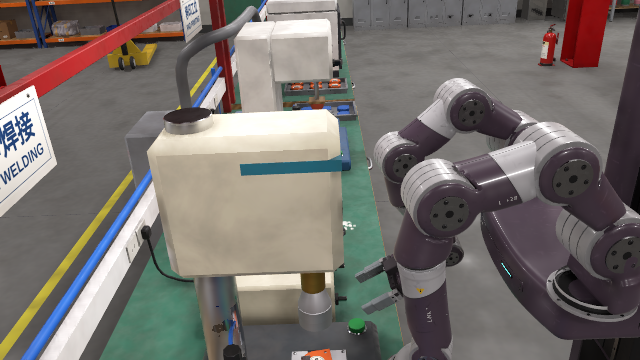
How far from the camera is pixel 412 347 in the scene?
2.708 feet

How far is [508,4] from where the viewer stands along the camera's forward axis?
886.0cm

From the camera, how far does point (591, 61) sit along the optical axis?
629.4 centimetres

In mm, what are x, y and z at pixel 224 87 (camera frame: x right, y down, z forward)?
(-514, -498, 2840)

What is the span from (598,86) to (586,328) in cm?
559.8

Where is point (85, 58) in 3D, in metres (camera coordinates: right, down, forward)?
(-0.536, -0.278, 1.206)

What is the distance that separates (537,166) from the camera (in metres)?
0.675

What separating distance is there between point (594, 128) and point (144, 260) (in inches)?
151.19

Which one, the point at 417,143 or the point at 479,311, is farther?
the point at 479,311

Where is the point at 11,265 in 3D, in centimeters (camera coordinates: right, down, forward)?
(-181.7, 50.4, 310.9)

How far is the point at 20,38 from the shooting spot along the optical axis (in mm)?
9075

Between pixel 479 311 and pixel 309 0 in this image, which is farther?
pixel 309 0

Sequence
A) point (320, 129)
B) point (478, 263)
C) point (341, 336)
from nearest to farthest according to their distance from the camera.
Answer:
point (320, 129) < point (341, 336) < point (478, 263)

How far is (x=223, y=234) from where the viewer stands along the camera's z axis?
89.1 centimetres

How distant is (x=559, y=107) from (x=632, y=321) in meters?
4.761

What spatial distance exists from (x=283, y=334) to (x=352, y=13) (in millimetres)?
8839

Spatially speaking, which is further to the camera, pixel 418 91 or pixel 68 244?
pixel 418 91

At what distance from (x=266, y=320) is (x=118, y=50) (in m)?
6.847

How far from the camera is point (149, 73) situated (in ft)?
23.193

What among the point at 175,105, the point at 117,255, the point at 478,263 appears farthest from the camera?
the point at 175,105

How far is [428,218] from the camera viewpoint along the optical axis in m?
0.684

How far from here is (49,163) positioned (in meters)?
1.018

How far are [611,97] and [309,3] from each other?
11.910 feet
